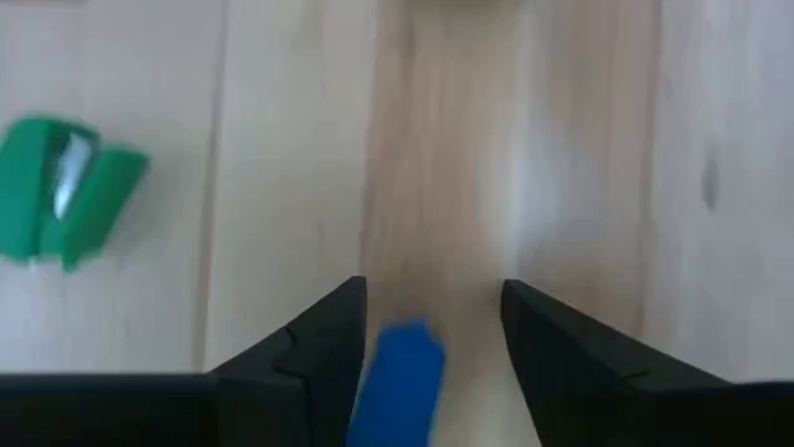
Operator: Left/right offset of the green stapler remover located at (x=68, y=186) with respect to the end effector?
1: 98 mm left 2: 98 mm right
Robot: 1
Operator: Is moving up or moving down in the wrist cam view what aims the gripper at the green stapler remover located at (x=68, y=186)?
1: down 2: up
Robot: 2
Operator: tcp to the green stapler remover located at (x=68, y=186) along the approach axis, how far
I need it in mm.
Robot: 8 mm
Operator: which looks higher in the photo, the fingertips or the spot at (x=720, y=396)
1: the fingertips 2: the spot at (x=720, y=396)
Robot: 1
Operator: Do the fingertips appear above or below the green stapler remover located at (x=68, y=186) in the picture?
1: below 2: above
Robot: 1
